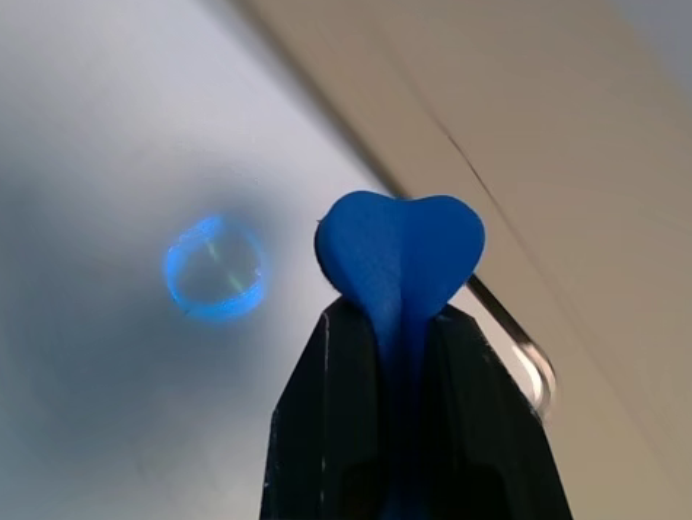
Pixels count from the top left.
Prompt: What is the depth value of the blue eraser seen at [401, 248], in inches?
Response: about 4.6 inches

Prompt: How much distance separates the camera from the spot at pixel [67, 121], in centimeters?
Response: about 21.3 centimeters

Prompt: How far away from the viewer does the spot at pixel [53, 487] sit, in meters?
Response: about 0.201 meters

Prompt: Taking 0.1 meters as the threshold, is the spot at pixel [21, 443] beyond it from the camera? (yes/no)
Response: yes

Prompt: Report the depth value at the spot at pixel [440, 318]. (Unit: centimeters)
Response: about 11.0 centimeters

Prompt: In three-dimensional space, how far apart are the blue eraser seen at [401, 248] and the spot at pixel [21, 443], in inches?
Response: about 6.6 inches

